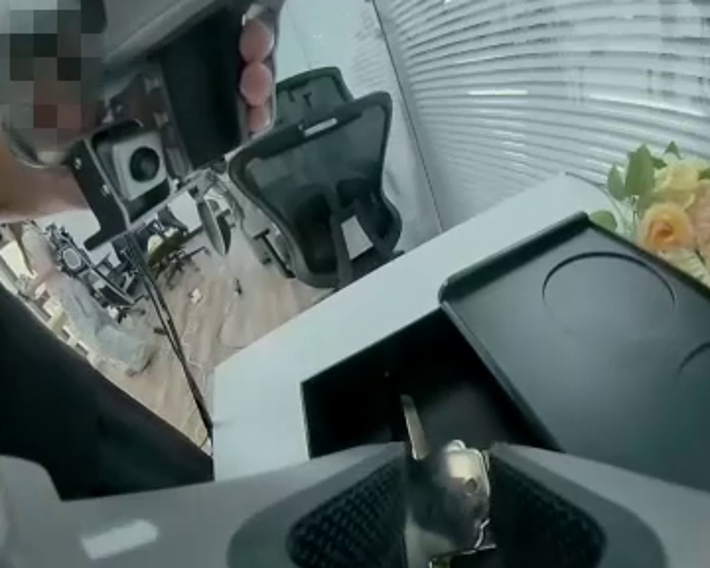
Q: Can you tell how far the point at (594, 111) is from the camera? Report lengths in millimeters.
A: Around 333 mm.
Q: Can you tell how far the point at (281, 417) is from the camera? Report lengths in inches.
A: I'd say 12.3 in.
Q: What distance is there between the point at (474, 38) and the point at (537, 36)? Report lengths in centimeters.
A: Estimated: 17.1 cm.
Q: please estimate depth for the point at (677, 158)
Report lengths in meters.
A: That's 0.163 m.
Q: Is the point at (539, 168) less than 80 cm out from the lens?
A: yes
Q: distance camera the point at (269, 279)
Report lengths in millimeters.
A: 2643 mm.
